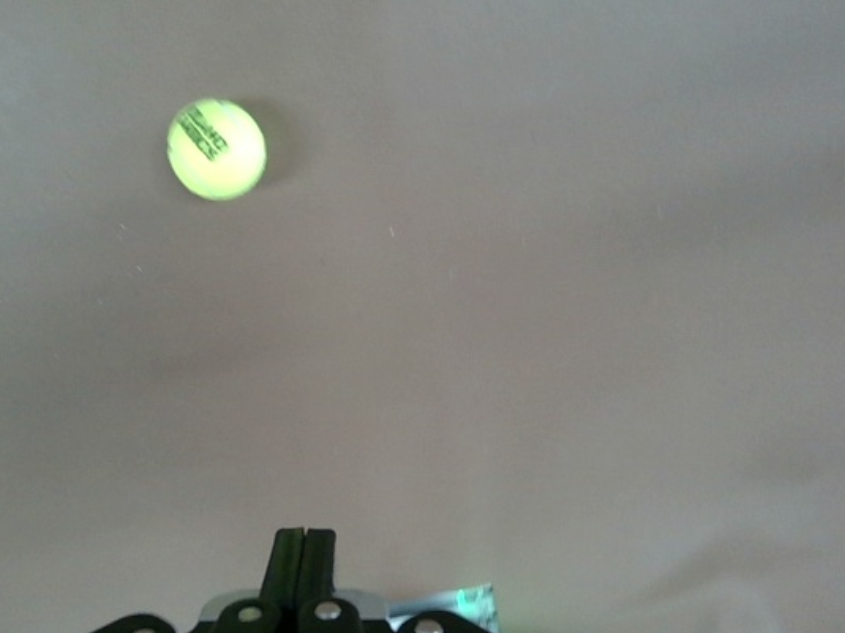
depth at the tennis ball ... 0.409 m.
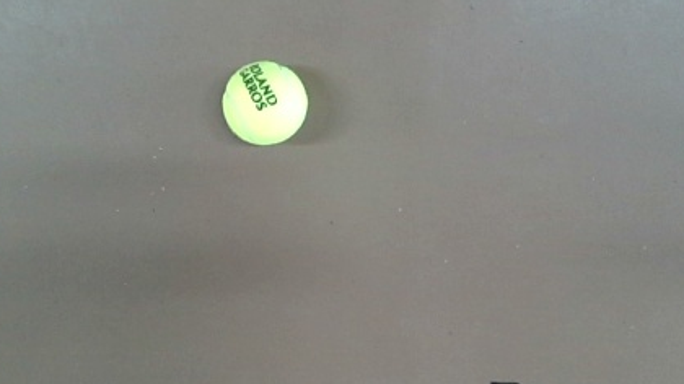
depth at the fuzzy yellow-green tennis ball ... 0.484 m.
